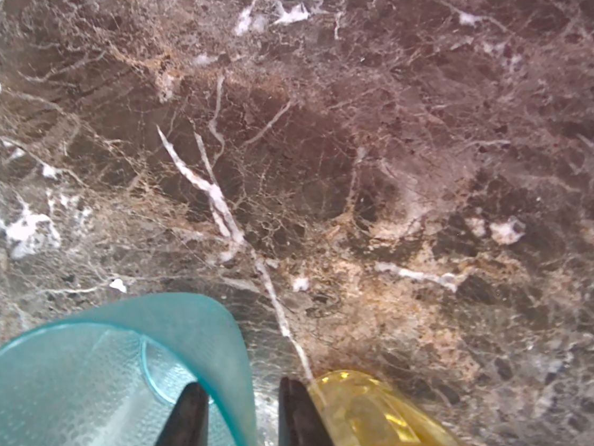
How far from the camera would you say the point at (442, 41) is?
a. 8.2 inches
b. 16.8 inches
Answer: a.
the point at (457, 374) further than 6 inches from cam
a. No
b. Yes
Answer: b.
Quick one: depth of the point at (537, 328)?
a. 51.0 inches
b. 15.1 inches
c. 27.7 inches
d. 8.2 inches
Answer: d.
For this image, determine the depth of the point at (318, 291).
a. 7.8 inches
b. 2.0 inches
c. 4.0 inches
Answer: a.
